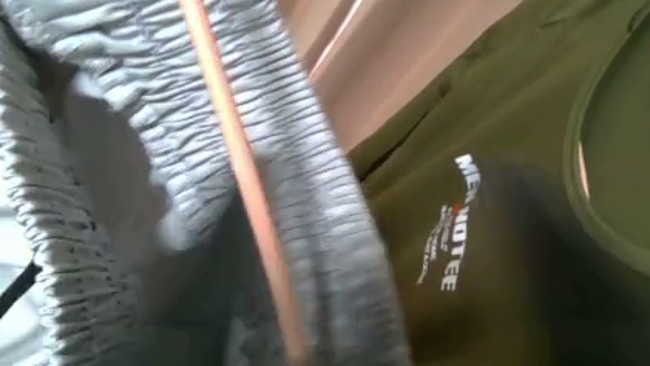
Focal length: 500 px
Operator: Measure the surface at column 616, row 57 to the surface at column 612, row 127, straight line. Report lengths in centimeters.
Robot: The surface at column 616, row 57 and the surface at column 612, row 127 sit about 6.3 cm from each other.
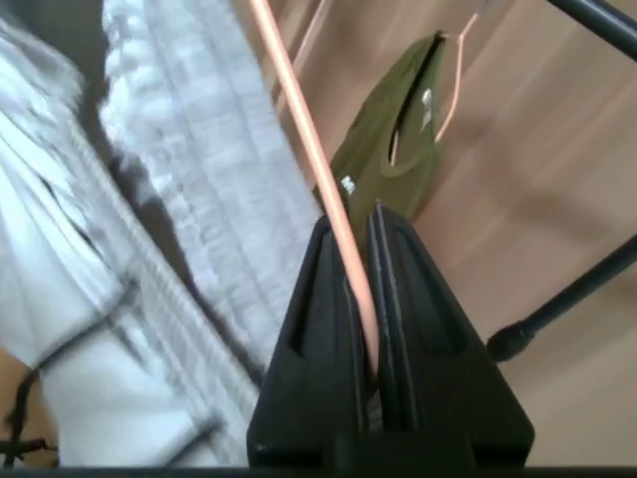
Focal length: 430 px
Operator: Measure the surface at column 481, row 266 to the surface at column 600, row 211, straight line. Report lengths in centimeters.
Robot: The surface at column 481, row 266 and the surface at column 600, row 211 sit about 21.8 cm from each other.
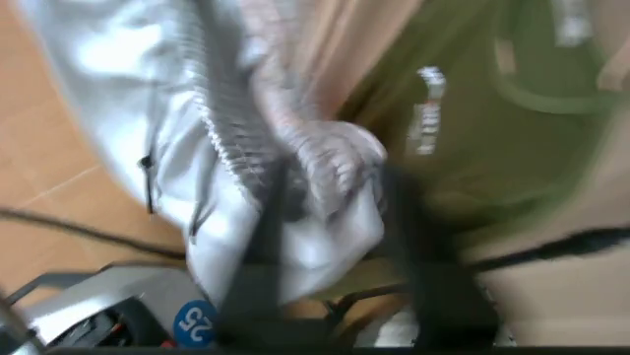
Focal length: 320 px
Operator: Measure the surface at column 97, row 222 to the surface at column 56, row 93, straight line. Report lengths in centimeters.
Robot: The surface at column 97, row 222 and the surface at column 56, row 93 sit about 47.2 cm from each other.
